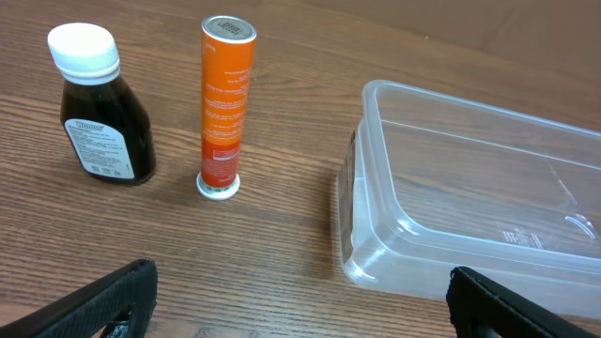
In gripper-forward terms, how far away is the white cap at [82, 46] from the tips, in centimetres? 9.7 centimetres
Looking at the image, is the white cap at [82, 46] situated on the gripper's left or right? left
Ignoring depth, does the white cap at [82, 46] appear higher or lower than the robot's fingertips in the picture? higher
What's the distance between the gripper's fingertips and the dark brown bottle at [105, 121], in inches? 6.3 inches
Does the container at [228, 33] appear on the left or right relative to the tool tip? left
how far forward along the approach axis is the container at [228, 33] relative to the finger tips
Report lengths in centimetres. 9.4 centimetres
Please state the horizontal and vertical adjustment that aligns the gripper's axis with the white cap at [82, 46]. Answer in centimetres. left by 11.3 centimetres / up by 6.1 centimetres
